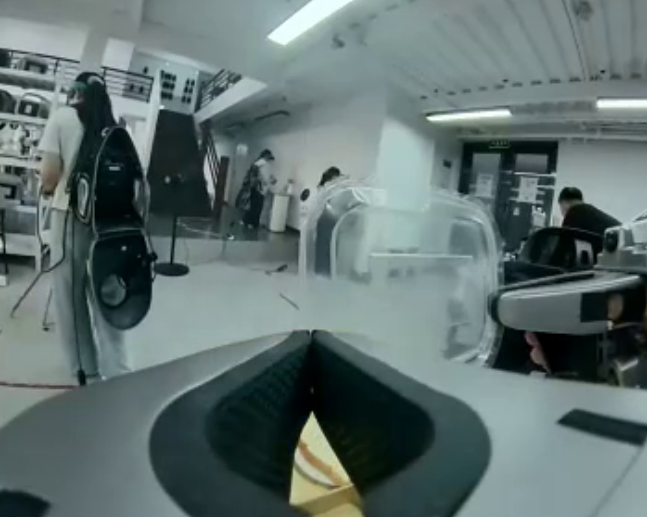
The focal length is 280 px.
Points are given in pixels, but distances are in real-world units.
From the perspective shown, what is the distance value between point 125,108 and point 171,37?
5.022 meters

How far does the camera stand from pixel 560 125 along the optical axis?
3382mm

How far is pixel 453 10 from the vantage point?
1.488m

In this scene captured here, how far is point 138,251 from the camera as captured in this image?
113.0 centimetres

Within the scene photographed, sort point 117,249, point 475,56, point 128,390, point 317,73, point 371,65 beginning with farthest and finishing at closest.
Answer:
point 317,73, point 371,65, point 475,56, point 117,249, point 128,390

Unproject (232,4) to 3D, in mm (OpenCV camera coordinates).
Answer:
(-884, -2444, 1934)

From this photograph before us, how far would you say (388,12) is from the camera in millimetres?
1841

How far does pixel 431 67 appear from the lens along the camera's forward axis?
2.798 metres

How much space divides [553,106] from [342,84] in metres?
3.148

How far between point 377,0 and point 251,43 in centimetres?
178.1

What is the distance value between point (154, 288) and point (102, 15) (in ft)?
10.363

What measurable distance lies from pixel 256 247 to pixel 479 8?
3.796 meters

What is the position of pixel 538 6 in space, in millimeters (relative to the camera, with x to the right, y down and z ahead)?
(1772, -1841, 1333)

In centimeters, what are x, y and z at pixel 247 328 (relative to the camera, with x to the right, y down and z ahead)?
(-60.1, 58.1, 225.0)

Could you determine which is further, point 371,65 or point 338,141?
point 338,141

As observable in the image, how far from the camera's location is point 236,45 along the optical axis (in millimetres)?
2782

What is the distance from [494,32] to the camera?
184.1 centimetres

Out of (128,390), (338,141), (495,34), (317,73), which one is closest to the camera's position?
(128,390)

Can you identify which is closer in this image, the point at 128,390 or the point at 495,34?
the point at 128,390

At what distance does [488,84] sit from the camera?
2.892 metres

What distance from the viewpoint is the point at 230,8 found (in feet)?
6.546

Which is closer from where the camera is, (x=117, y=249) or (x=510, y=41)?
(x=117, y=249)

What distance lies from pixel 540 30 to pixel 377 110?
2336 mm
